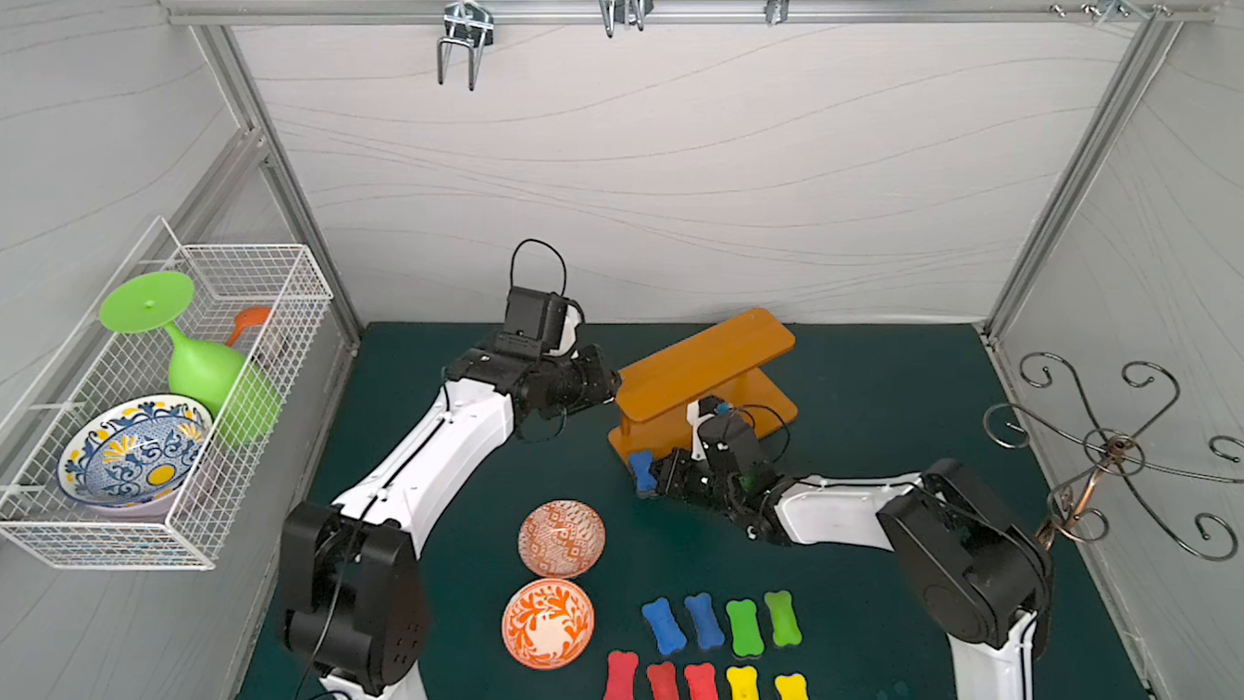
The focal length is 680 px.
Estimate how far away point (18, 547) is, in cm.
57.1
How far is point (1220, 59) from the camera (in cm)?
80.0
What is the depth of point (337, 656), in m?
0.488
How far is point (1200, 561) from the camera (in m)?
0.605
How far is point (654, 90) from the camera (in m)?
0.937
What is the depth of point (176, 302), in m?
0.585
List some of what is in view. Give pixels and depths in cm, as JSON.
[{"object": "pink eraser", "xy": [620, 695], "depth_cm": 82.2}, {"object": "blue yellow ceramic bowl", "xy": [138, 454], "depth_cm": 64.0}, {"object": "orange geometric pattern bowl", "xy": [559, 538], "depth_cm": 95.9}, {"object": "orange floral pattern bowl", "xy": [548, 624], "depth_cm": 88.6}, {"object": "aluminium crossbar rail", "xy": [610, 1], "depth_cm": 77.9}, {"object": "green plastic wine glass", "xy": [218, 384], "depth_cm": 64.2}]
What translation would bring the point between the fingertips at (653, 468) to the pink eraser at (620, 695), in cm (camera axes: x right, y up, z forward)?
-4.1, -25.8, -16.4
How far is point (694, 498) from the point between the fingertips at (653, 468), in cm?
12.2
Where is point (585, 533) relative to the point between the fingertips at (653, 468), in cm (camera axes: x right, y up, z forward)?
-9.7, -9.0, -2.8
